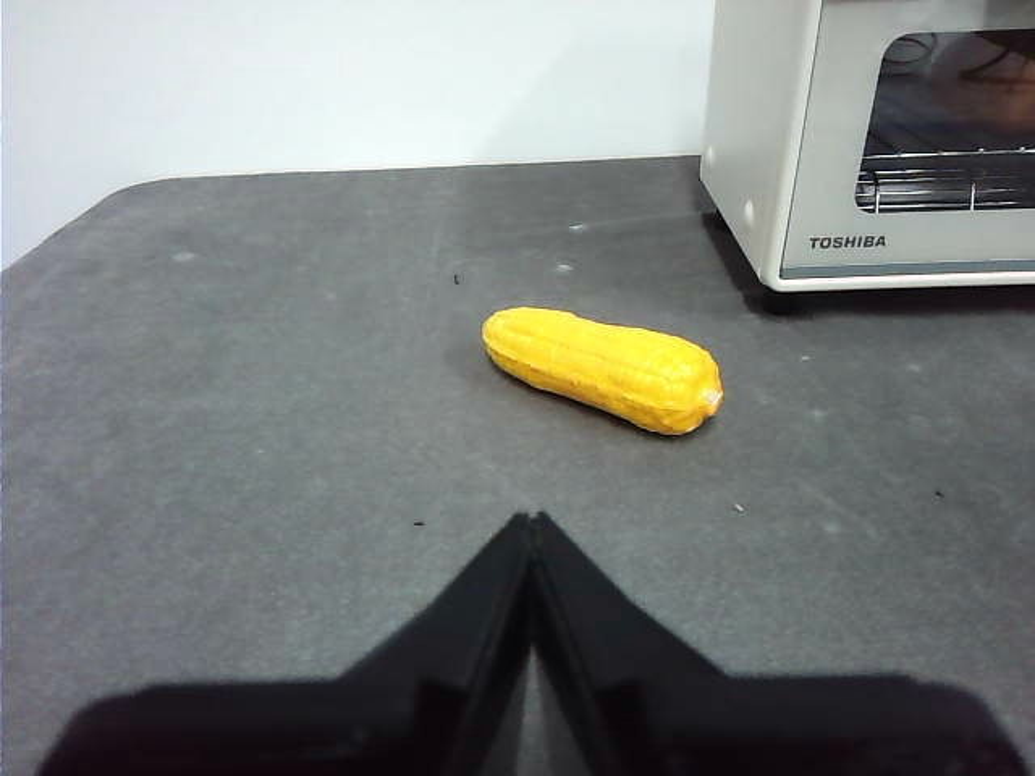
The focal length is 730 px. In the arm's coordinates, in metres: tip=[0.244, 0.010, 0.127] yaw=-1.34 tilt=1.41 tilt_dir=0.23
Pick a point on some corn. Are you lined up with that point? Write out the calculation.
Corn: at (602, 367)
Where the gripper would land if lowered vertically: below the picture
Gap right in the picture ~ 0.031 m
Gap up in the picture ~ 0.211 m
Picture right, in the arm's axes = (cos(yaw), sin(yaw)) = (cos(-1.34), sin(-1.34)) = (0.229, -0.973)
Picture up, in the arm's axes = (-sin(yaw), cos(yaw)) = (0.973, 0.229)
Move = gap right * picture right + gap up * picture up = 0.031 * (0.229, -0.973) + 0.211 * (0.973, 0.229) = (0.212, 0.018) m
Target = tip + move = (0.244, 0.010) + (0.212, 0.018) = (0.456, 0.028) m
Distance to move = sqrt(0.212**2 + 0.018**2) = 0.213 m
Lined up (within 0.02 m)? 0.213 >= 0.02, so no
